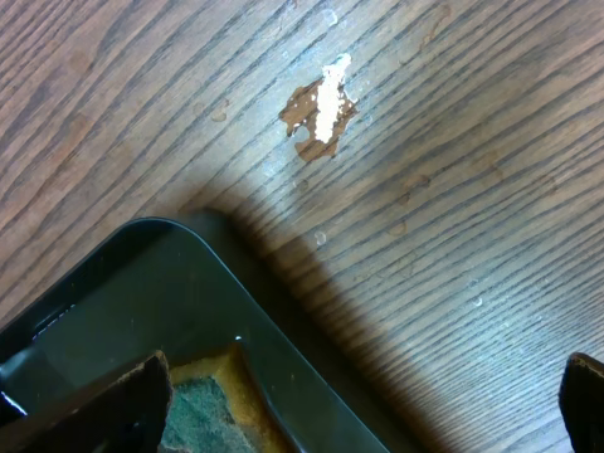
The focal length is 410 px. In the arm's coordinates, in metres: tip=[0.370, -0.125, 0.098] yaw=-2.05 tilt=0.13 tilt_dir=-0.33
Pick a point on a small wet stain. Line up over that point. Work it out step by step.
Small wet stain: at (318, 111)
Where the gripper would land: (369, 233)
Error right in the image ≈ -0.022 m
Error up in the image ≈ 0.056 m
Image right, in the arm's axes = (cos(yaw), sin(yaw)) = (cos(-2.05), sin(-2.05)) = (-0.461, -0.887)
Image up, in the arm's axes = (-sin(yaw), cos(yaw)) = (0.887, -0.461)
Move = error right × image right + error up × image up = -0.022 × (-0.461, -0.887) + 0.056 × (0.887, -0.461) = (0.060, -0.006) m
New position = tip + move = (0.370, -0.125) + (0.060, -0.006) = (0.430, -0.131) m
Distance to move = √(0.060² + (-0.006)²) = 0.060 m
Already lined up (within 0.02 m)? 0.060 ≥ 0.02, so no
